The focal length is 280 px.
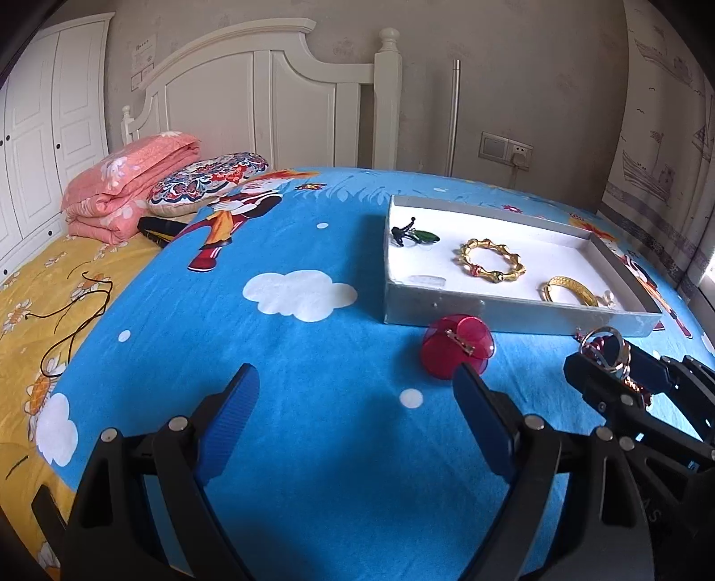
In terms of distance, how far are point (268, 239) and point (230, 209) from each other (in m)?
0.117

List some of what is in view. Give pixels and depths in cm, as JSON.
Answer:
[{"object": "red disc brooch", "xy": [458, 347], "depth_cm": 14.1}, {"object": "tray", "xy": [514, 315], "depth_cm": 16.5}, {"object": "bed", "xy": [313, 358], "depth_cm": 16.1}]

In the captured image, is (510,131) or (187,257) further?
(510,131)

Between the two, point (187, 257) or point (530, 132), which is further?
point (530, 132)

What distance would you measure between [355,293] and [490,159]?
803 mm

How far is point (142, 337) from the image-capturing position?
163 millimetres

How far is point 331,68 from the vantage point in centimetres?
65.2

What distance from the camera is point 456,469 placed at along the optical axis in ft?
0.352

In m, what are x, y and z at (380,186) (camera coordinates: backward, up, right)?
(-0.422, 0.174, 0.040)

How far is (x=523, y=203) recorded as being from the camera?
1.421ft

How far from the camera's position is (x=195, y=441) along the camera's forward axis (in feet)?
0.206

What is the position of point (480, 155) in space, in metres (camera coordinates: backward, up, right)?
(-0.737, 0.444, 0.395)

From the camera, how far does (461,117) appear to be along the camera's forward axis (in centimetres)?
68.3

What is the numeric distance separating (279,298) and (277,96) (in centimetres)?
90.8

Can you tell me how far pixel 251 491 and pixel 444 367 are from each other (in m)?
0.116

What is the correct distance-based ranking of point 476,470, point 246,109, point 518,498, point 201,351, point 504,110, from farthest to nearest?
point 246,109, point 504,110, point 201,351, point 476,470, point 518,498

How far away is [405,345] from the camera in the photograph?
171 mm

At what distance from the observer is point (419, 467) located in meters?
0.110
